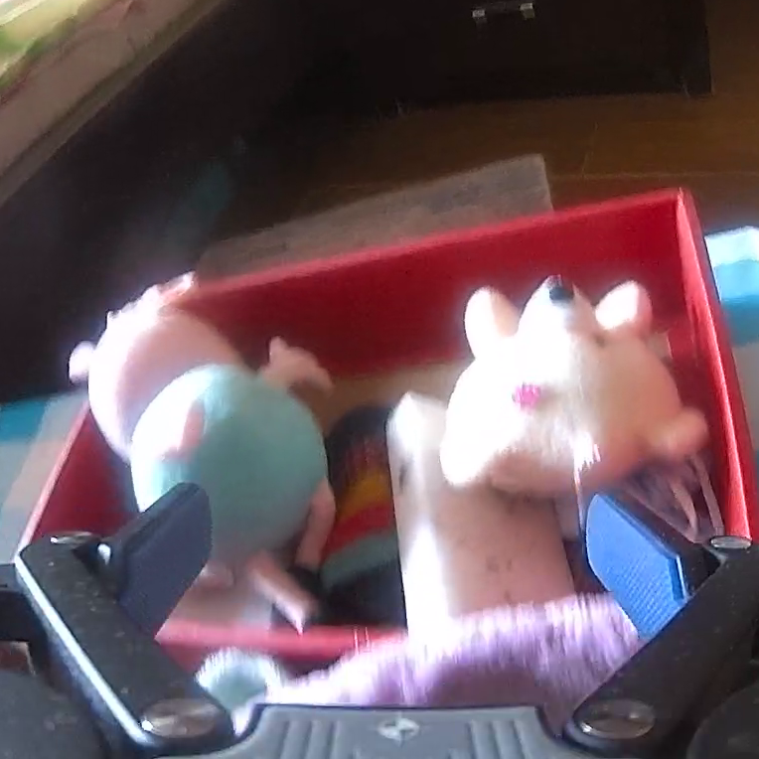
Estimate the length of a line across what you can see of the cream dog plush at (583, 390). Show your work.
Real span ≈ 7.9 cm
Opposite edges: (560, 520), (599, 302)
Apparent span = √((599 − 560)² + (520 − 302)²) = 221 px
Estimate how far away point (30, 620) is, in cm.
7.8
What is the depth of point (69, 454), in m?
0.311
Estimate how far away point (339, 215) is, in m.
0.528
